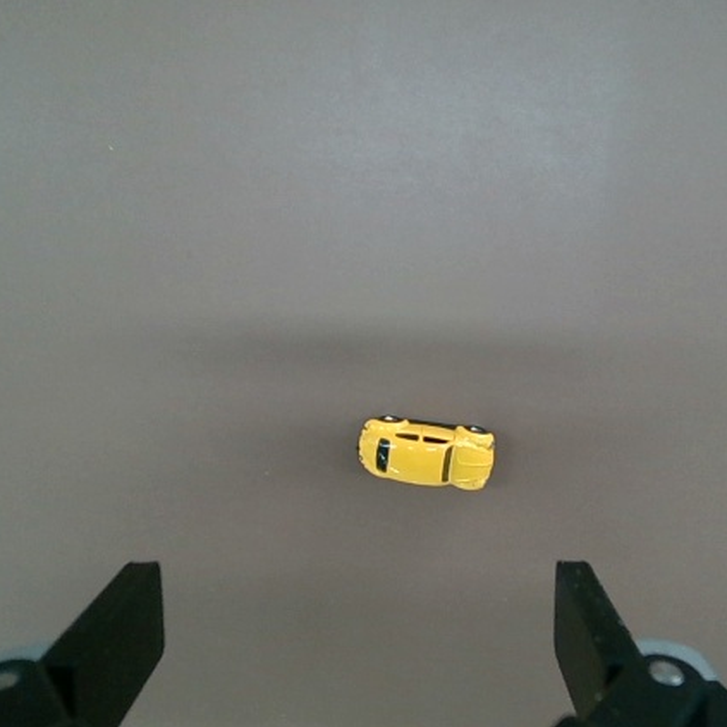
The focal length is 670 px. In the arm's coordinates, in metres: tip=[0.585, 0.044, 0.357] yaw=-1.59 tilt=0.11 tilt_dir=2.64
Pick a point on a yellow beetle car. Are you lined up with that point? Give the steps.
Yellow beetle car: at (418, 452)
Spot straight below the gripper: (412, 317)
Offset right in the image ~ 0.004 m
Offset up in the image ~ -0.097 m
Image right, in the arm's axes = (cos(yaw), sin(yaw)) = (cos(-1.59), sin(-1.59)) = (-0.019, -1.000)
Image up, in the arm's axes = (-sin(yaw), cos(yaw)) = (1.000, -0.019)
Move = offset right * image right + offset up * image up = 0.004 * (-0.019, -1.000) + (-0.097) * (1.000, -0.019) = (-0.097, -0.002) m
New position = tip + move = (0.585, 0.044) + (-0.097, -0.002) = (0.488, 0.042) m
Length of the move = sqrt((-0.097)**2 + (-0.002)**2) = 0.097 m
Lined up (within 0.02 m)? 0.097 >= 0.02, so no
